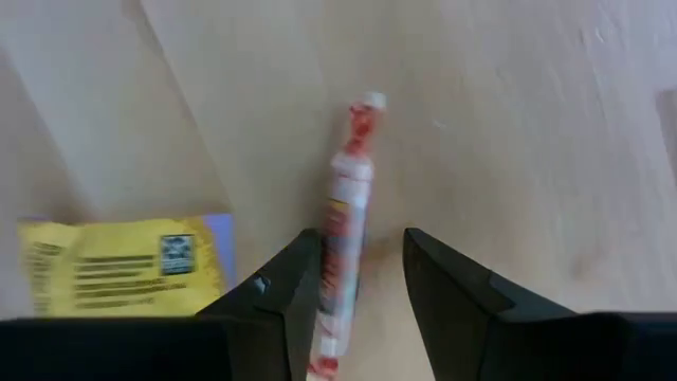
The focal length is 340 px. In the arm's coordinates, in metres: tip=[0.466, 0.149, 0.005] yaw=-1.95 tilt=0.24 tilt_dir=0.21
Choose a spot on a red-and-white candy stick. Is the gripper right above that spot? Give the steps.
Red-and-white candy stick: at (344, 212)
Going straight down, the gripper lands at: (370, 244)
Error right in the image ≈ -0.007 m
Error up in the image ≈ 0.012 m
Image right, in the arm's axes = (cos(yaw), sin(yaw)) = (cos(-1.95), sin(-1.95)) = (-0.370, -0.929)
Image up, in the arm's axes = (-sin(yaw), cos(yaw)) = (0.929, -0.370)
Move = error right × image right + error up × image up = -0.007 × (-0.370, -0.929) + 0.012 × (0.929, -0.370) = (0.014, 0.002) m
New position = tip + move = (0.466, 0.149) + (0.014, 0.002) = (0.480, 0.151) m
Length of the move = √(0.014² + 0.002²) = 0.014 m
Lined up (within 0.02 m)? 0.014 < 0.02, so yes
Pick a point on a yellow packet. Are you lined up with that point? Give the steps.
Yellow packet: at (121, 277)
Going straight down, the gripper lands at: (370, 244)
Error right in the image ≈ -0.071 m
Error up in the image ≈ -0.006 m
Image right, in the arm's axes = (cos(yaw), sin(yaw)) = (cos(-1.95), sin(-1.95)) = (-0.370, -0.929)
Image up, in the arm's axes = (-sin(yaw), cos(yaw)) = (0.929, -0.370)
Move = error right × image right + error up × image up = -0.071 × (-0.370, -0.929) + (-0.006) × (0.929, -0.370) = (0.021, 0.068) m
New position = tip + move = (0.466, 0.149) + (0.021, 0.068) = (0.487, 0.217) m
Length of the move = √(0.021² + 0.068²) = 0.071 m
Lined up (within 0.02 m)? 0.071 ≥ 0.02, so no
